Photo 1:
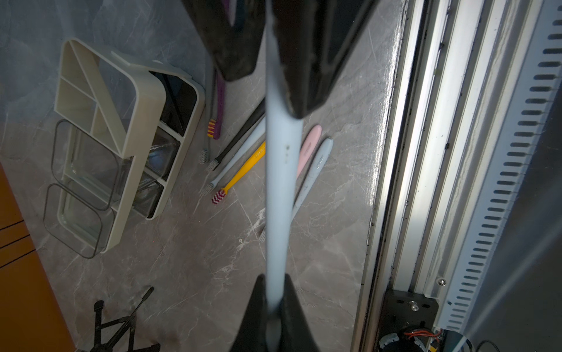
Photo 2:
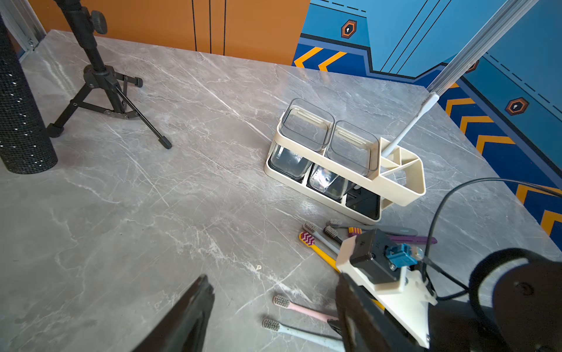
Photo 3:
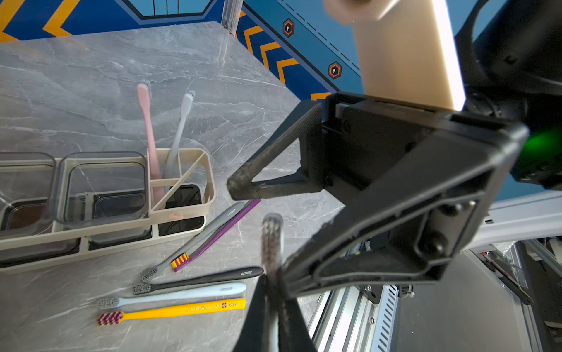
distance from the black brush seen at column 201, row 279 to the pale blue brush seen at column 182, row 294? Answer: 1.1 inches.
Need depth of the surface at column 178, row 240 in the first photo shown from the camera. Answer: 14.1 inches.
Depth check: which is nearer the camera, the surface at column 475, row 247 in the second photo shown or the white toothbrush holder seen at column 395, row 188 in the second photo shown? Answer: The white toothbrush holder seen at column 395, row 188 in the second photo shown.
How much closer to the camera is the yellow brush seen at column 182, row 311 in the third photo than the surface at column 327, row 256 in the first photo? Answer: 1.7 inches.
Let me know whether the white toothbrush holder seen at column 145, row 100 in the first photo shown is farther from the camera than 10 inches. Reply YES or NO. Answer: NO.
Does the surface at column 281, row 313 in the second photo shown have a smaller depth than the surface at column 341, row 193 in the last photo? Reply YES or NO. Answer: NO.
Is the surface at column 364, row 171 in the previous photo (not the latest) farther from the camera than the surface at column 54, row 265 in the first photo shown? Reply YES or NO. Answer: NO.
